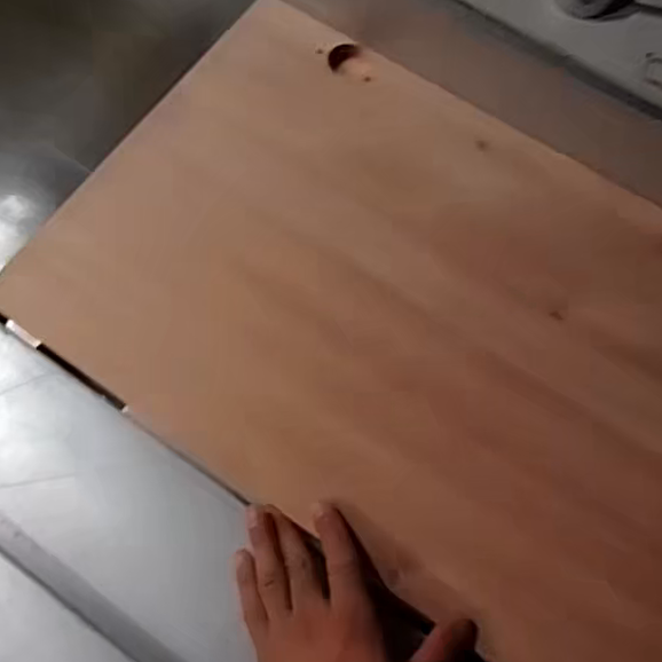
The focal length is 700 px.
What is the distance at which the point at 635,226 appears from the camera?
0.562 meters

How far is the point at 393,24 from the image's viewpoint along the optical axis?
0.620 m

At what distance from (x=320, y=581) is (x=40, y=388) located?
0.244 metres

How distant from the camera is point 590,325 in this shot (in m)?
0.518

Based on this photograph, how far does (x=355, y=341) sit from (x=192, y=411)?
0.130 m

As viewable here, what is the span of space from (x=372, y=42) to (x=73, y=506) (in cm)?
45.9

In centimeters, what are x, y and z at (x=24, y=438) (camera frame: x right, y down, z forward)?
(-21.7, 7.6, 47.5)

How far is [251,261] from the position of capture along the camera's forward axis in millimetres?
523

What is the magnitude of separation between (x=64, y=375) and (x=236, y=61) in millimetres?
292

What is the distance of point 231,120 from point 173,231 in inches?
4.19

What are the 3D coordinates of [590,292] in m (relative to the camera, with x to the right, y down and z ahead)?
(0.187, -0.026, 0.529)

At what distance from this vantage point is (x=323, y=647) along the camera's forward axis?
0.387m

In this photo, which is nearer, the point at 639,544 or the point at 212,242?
the point at 639,544

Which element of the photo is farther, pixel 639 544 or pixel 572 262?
pixel 572 262

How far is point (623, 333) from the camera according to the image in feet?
1.700

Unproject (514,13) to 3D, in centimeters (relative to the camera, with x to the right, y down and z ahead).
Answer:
(15.1, -26.5, 61.9)

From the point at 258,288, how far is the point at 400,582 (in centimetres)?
23.0

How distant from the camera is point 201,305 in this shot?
51.4cm

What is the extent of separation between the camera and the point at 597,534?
17.77 inches

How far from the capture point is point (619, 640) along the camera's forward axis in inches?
17.14
